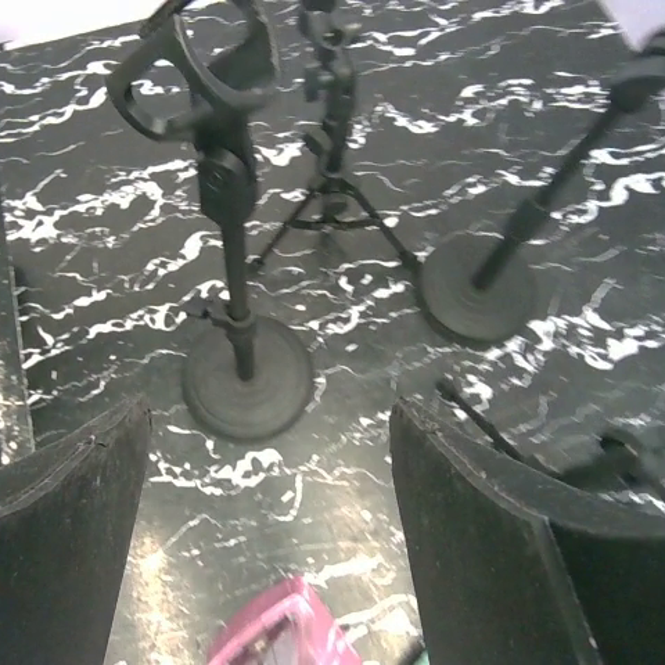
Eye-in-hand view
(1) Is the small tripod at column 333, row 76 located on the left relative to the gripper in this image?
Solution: Nope
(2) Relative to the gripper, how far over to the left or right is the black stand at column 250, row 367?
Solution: 0.7 inches left
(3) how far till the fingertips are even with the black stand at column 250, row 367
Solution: 7.5 inches
